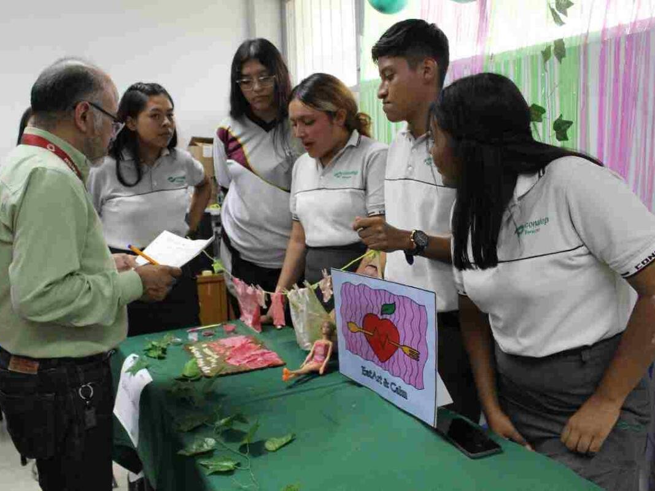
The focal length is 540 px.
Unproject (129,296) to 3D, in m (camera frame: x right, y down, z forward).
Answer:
(-0.47, 0.12, 1.28)

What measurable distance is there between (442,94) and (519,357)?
60cm

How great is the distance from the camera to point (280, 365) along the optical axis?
5.12ft

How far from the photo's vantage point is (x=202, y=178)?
2710mm

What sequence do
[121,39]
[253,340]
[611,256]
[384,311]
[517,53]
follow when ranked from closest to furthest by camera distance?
1. [611,256]
2. [384,311]
3. [253,340]
4. [517,53]
5. [121,39]

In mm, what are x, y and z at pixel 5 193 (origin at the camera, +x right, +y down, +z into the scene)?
(-692, -111, 1150)

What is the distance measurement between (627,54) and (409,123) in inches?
28.4

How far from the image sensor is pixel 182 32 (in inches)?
157

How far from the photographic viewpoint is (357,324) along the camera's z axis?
4.40ft

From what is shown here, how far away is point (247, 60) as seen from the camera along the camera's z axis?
2.17 m

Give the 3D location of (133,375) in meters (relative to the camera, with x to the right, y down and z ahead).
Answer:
(-0.56, 0.37, 1.56)

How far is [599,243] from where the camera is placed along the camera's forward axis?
1.05 m

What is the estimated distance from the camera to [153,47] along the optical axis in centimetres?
391

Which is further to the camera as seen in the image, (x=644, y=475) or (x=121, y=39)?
(x=121, y=39)

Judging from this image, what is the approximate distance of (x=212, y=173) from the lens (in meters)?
3.95

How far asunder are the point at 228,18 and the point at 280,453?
380cm

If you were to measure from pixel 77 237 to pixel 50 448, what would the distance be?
0.51 metres

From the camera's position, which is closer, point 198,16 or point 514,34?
point 514,34

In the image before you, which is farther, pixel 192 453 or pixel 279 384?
pixel 279 384

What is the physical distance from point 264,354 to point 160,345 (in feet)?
1.17

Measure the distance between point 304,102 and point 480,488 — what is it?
4.38ft

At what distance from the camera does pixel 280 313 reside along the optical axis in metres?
1.87

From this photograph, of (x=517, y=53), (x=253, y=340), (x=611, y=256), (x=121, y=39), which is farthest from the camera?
(x=121, y=39)
